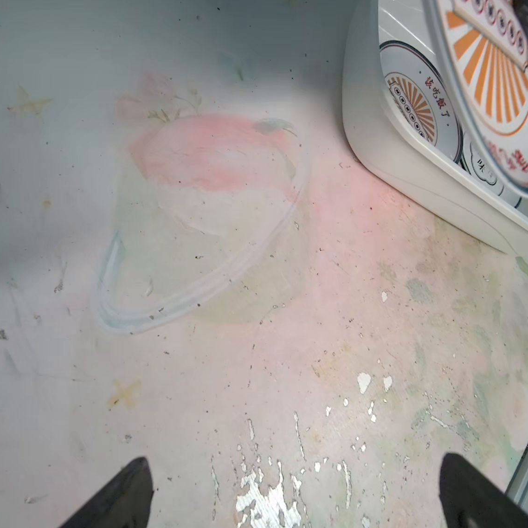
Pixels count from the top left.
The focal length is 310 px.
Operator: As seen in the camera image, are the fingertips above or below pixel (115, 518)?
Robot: Above.
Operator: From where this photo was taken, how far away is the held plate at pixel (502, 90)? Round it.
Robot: 16 centimeters.
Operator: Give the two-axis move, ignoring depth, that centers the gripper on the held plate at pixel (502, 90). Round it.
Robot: Right 11 centimeters, up 10 centimeters.
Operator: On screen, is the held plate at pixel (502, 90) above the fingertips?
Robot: Yes.
